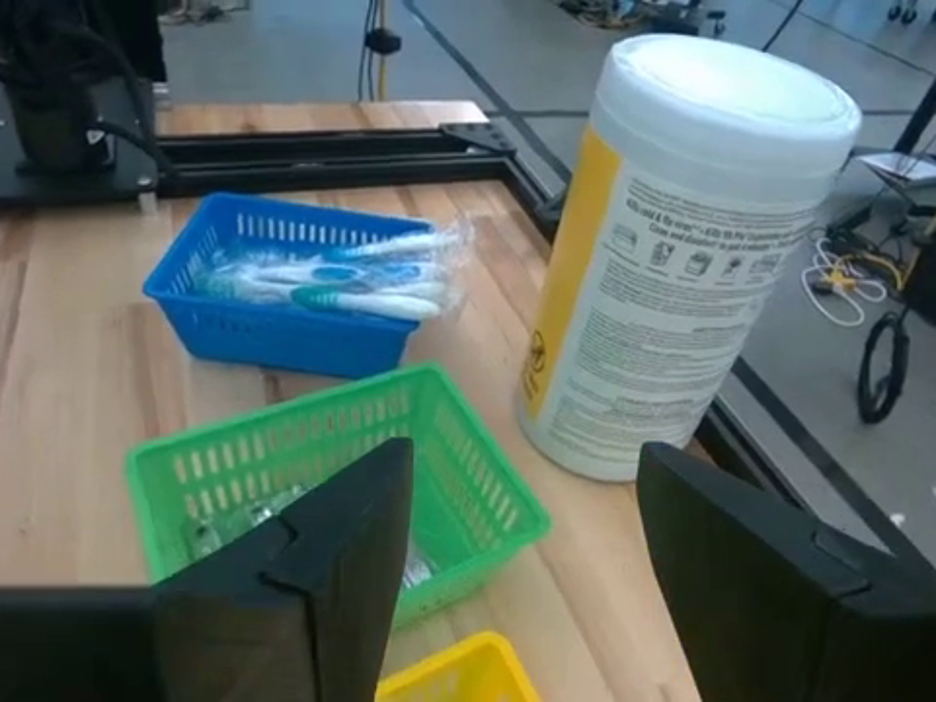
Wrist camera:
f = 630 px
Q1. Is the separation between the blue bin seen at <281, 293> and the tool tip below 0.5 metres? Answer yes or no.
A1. yes

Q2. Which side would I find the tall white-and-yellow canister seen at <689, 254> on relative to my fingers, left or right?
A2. Hmm, right.

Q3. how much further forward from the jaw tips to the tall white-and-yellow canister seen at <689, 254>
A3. Approximately 160 millimetres.

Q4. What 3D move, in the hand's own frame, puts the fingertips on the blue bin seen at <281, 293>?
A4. Go 126 millimetres left, 41 millimetres down and 263 millimetres forward.

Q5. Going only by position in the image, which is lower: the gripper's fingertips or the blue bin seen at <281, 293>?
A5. In the image, the gripper's fingertips appear lower than the blue bin seen at <281, 293>.

